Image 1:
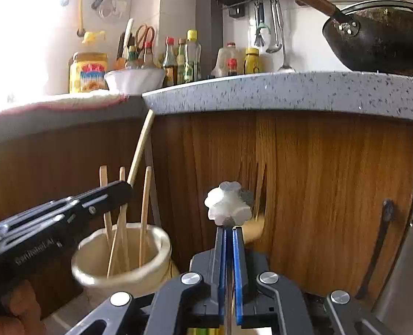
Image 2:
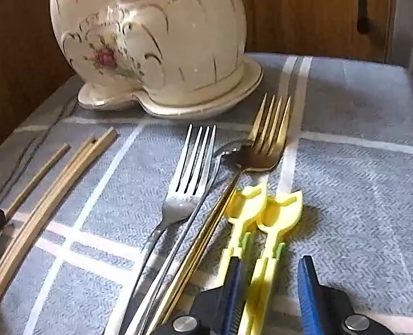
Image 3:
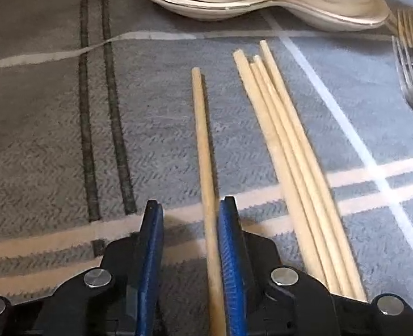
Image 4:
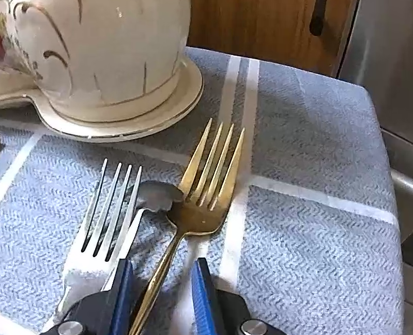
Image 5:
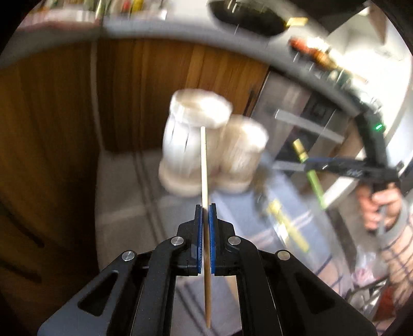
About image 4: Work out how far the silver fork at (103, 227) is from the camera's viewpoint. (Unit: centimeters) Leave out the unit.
13.6
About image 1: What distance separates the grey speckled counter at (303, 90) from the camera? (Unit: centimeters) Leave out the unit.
21.7
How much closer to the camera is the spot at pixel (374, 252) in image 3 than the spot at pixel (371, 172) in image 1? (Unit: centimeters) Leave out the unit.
7.2
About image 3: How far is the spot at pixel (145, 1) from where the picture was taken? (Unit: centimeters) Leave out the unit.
22.1
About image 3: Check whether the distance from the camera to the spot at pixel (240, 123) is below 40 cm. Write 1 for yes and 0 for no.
1
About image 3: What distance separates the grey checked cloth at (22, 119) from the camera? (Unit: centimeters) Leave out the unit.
15.3
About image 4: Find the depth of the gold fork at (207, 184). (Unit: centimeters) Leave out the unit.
15.5
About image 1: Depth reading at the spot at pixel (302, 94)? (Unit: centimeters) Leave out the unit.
21.9
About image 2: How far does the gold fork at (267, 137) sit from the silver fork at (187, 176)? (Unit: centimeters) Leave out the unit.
5.8
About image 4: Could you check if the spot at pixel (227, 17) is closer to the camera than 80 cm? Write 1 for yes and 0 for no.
1
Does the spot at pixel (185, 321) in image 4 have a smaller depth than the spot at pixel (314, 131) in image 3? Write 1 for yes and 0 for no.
1
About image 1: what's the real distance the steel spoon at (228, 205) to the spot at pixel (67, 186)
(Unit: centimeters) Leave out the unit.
34.4
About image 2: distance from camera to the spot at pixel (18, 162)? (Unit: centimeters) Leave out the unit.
27.1
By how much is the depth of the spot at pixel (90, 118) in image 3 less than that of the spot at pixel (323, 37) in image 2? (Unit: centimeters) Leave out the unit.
19.4
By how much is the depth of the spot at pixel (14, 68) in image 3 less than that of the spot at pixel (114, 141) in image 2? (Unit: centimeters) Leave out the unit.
7.4
